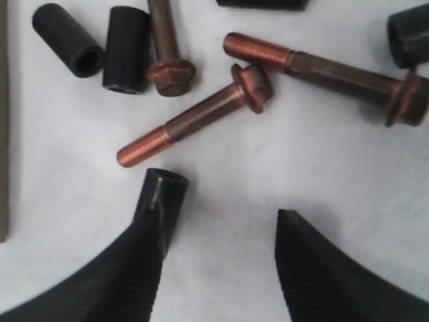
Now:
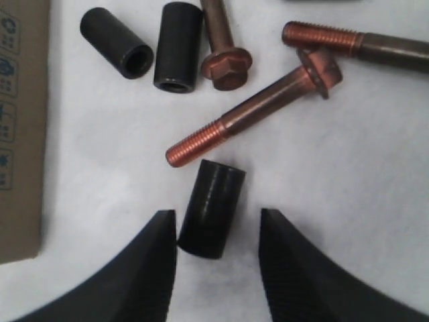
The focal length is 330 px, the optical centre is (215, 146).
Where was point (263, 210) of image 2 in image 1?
on the gripper
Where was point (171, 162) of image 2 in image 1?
[122, 163]
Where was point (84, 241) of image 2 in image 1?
[47, 229]
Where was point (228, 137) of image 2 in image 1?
[172, 143]
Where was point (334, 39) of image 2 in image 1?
[268, 55]
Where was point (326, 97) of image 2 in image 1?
[260, 111]
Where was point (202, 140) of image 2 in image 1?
[149, 145]
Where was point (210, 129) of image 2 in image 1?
[155, 134]
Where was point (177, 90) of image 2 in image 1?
[127, 92]
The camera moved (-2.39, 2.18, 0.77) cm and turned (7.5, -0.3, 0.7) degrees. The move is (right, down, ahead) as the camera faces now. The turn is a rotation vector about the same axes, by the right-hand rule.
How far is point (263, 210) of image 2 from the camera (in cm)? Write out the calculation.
In image 1: it moves with the camera, so can't triangulate
Depth ≈ 11.6 cm
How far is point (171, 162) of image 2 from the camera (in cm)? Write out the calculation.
In image 1: (122, 163)
Lens distortion: small
Corrected for the turn = (122, 163) rotated by (-7.5, 0.3, -0.7) degrees = (123, 208)
Shift in x = 123 - 171 = -48 px
Pixels from centre = 123 - 215 = -92 px
Depth = (focal length · move right - pixels from centre · move ahead) / shift = (330 · (-2.39) - (-92) · 0.77) / (-48) = (-788.7 - (-70.84)) / (-48) = -717.86 / (-48) = 15.0 cm
